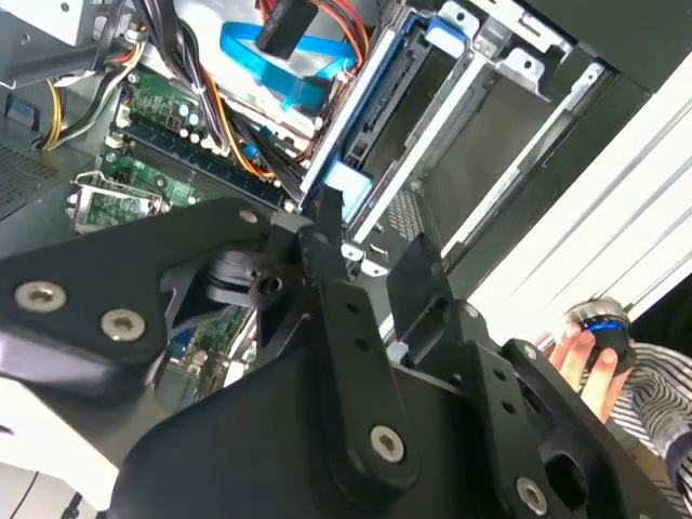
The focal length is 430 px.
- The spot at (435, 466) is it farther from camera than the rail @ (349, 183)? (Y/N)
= N
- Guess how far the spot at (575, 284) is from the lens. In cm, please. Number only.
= 43.4
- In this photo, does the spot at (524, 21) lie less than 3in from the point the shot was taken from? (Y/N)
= N
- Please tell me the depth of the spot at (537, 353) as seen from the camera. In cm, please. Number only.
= 12.2
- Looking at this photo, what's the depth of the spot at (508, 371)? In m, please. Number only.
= 0.099
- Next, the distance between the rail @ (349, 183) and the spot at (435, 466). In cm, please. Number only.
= 15.8
